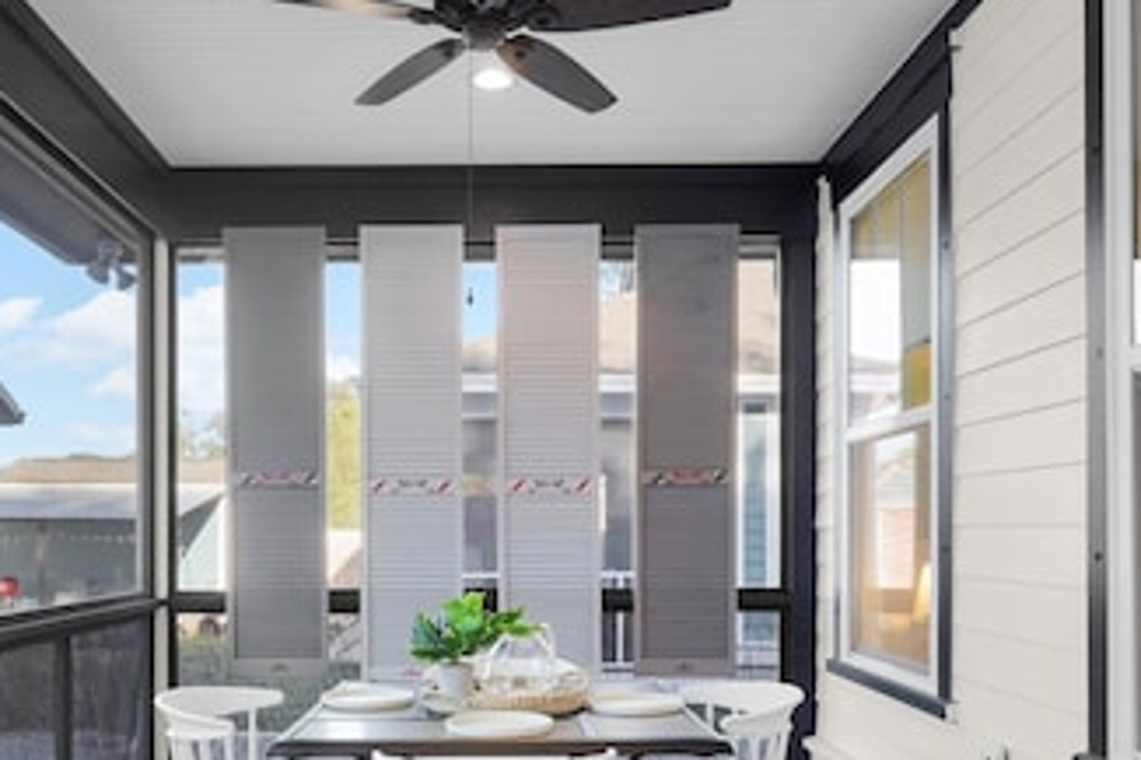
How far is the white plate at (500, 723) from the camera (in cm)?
274.8
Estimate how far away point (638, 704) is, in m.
2.992
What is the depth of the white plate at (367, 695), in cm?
304.8
